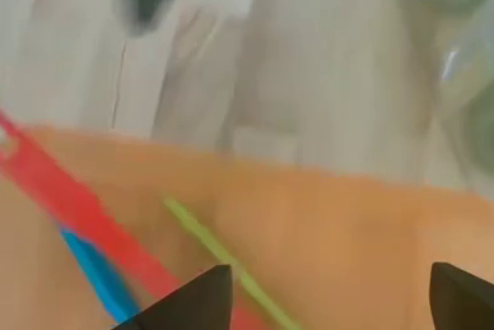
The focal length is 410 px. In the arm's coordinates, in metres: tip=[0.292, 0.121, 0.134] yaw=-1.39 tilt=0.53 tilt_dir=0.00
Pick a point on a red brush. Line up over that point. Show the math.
Red brush: pixel (97, 227)
Where the gripper would land: (286, 278)
Error right in the image ≈ -0.098 m
Error up in the image ≈ 0.024 m
Image right, in the arm's axes = (cos(yaw), sin(yaw)) = (cos(-1.39), sin(-1.39)) = (0.180, -0.984)
Image up, in the arm's axes = (-sin(yaw), cos(yaw)) = (0.984, 0.180)
Move = error right × image right + error up × image up = -0.098 × (0.180, -0.984) + 0.024 × (0.984, 0.180) = (0.006, 0.101) m
New position = tip + move = (0.292, 0.121) + (0.006, 0.101) = (0.298, 0.222) m
Distance to move = √(0.006² + 0.101²) = 0.101 m
Lined up to begin with (within 0.02 m)? 0.101 ≥ 0.02, so no
